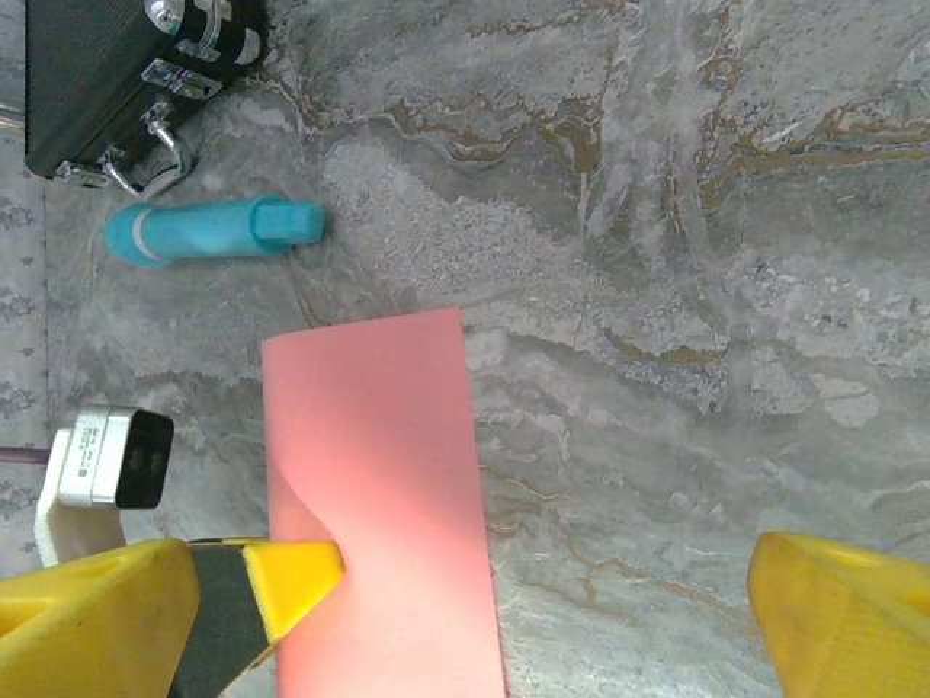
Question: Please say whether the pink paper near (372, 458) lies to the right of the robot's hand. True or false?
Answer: false

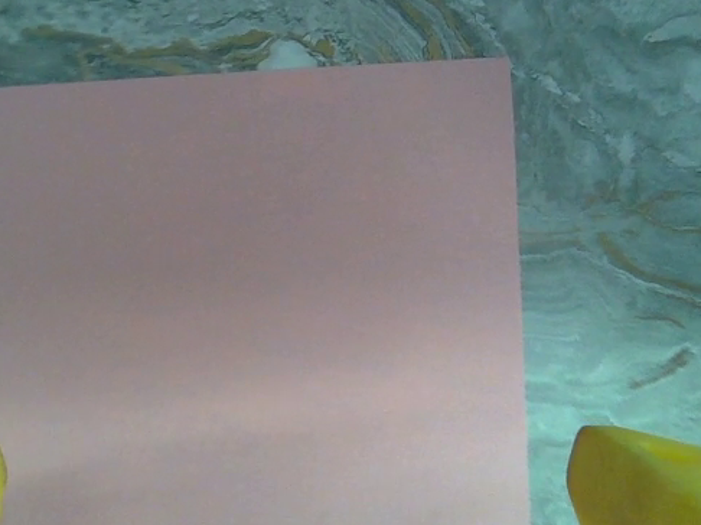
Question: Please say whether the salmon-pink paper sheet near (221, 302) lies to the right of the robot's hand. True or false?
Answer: false

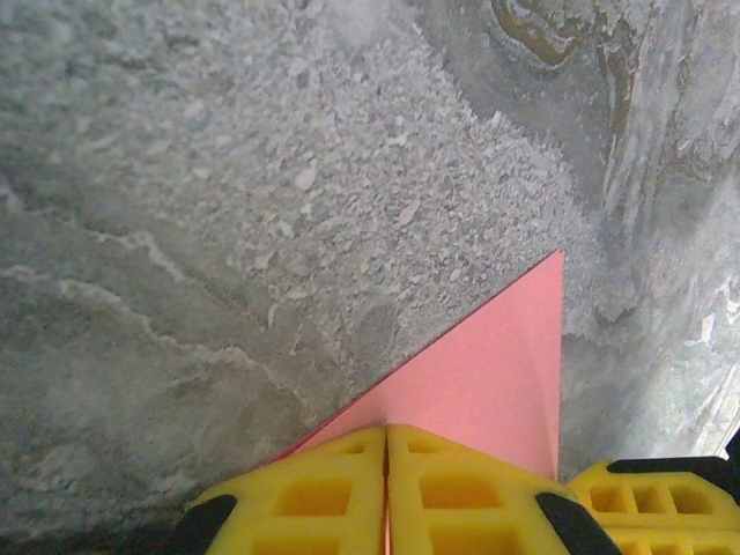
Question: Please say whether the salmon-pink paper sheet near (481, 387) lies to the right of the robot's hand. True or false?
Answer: true

